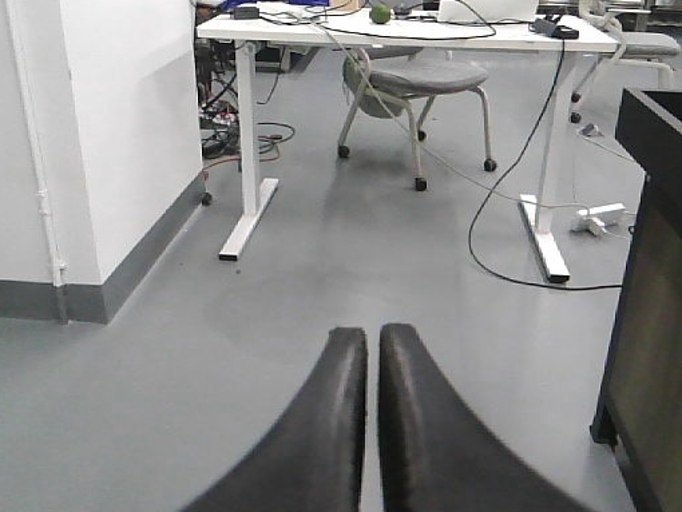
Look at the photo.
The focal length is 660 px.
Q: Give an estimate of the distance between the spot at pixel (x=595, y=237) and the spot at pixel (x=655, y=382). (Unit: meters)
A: 1.289 meters
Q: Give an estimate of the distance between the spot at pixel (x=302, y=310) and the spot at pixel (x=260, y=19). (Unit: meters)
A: 0.894 meters
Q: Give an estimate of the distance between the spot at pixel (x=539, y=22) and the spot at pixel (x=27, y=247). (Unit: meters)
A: 1.606 meters
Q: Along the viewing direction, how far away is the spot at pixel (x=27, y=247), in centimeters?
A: 174.6 centimeters
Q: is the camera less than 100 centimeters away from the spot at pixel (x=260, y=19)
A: no
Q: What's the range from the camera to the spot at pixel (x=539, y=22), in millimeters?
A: 1988 millimeters
